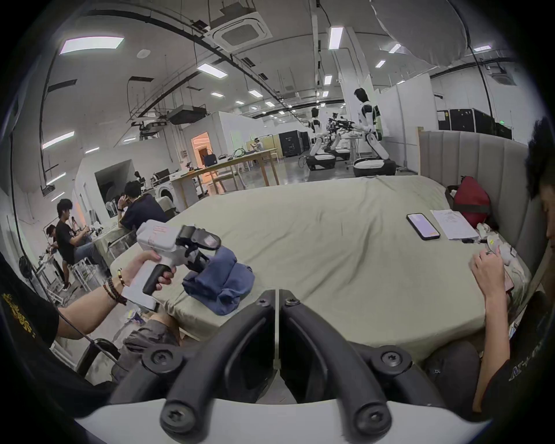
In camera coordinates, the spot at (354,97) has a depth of 413.9 centimetres.
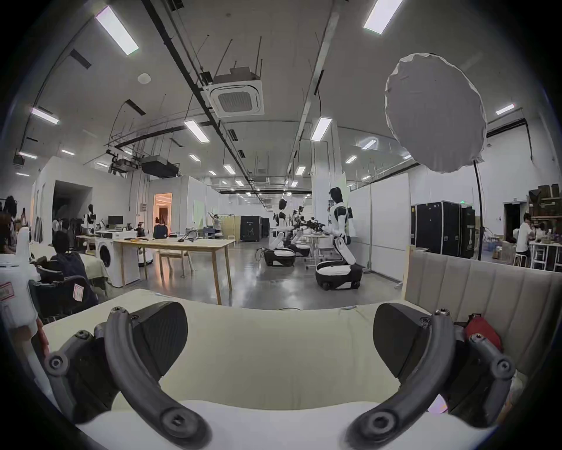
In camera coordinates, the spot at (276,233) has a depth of 398.8 centimetres.
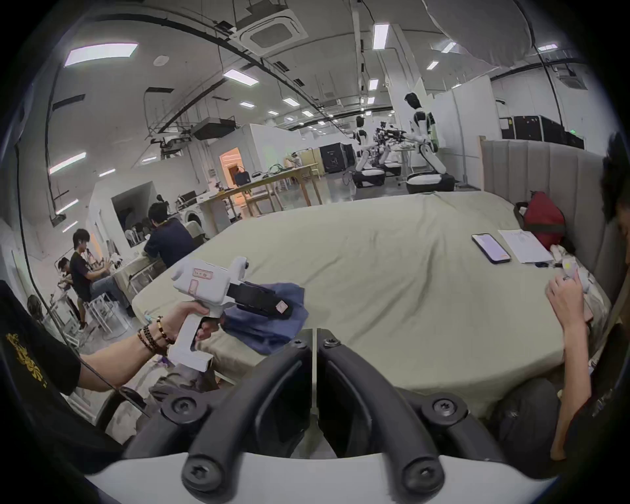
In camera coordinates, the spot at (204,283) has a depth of 28.3 centimetres.
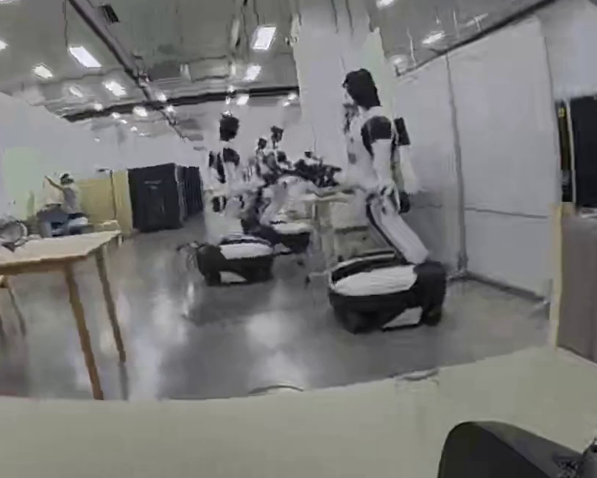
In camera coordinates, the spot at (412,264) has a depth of 253.2 centimetres.
